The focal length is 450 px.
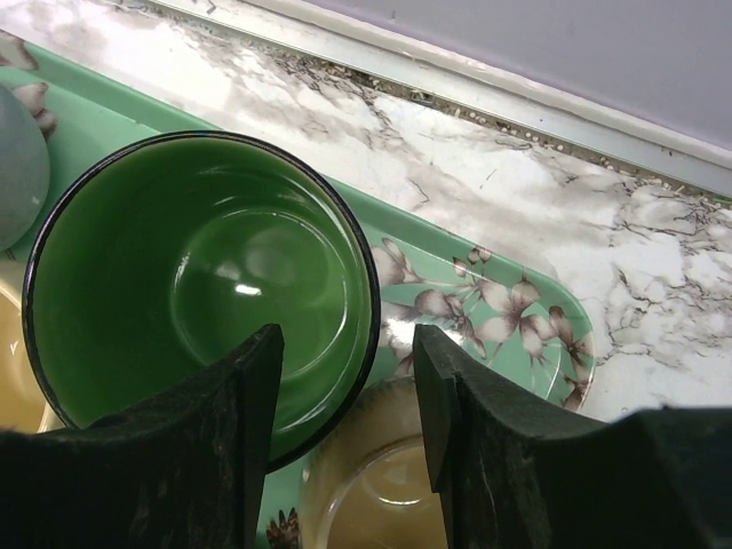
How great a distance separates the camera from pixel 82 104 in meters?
0.231

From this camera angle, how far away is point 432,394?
0.107 metres

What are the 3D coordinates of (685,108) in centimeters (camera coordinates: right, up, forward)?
(17.4, 9.2, 24.4)

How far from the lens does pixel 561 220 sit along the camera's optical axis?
0.830ft

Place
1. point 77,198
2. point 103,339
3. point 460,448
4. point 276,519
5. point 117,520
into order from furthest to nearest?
1. point 276,519
2. point 103,339
3. point 77,198
4. point 460,448
5. point 117,520

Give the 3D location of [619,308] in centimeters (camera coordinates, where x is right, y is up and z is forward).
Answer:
(14.3, -1.8, 25.5)

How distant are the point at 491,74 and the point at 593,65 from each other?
2.05 inches

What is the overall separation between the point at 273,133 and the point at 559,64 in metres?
0.158

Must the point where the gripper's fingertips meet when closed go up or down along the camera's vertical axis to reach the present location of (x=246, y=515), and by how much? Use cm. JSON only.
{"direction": "down", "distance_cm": 3.4}

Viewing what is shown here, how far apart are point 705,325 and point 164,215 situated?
0.292m

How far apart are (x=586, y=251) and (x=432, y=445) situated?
18.9 cm

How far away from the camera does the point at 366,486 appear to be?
228mm

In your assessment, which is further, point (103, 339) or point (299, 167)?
point (103, 339)

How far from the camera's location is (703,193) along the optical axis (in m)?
0.261

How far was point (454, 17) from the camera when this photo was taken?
0.228 m

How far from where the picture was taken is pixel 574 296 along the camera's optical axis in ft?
0.831

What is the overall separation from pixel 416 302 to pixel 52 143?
0.681 ft

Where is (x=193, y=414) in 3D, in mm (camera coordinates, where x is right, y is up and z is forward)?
(-30, -23, 76)

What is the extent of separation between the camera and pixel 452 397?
87 millimetres

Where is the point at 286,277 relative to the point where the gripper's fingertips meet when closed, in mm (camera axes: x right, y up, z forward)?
(-35, 18, 81)

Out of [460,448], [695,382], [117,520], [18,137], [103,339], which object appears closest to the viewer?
[117,520]

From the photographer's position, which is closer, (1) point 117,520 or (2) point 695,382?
(1) point 117,520

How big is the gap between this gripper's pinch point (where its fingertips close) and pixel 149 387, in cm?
7.9

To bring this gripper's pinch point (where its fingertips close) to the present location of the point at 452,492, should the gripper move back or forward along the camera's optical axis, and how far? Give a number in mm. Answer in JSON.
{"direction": "back", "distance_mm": 60}

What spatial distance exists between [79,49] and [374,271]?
0.729 ft

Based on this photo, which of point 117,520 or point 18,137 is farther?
point 18,137

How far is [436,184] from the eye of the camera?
0.249 metres
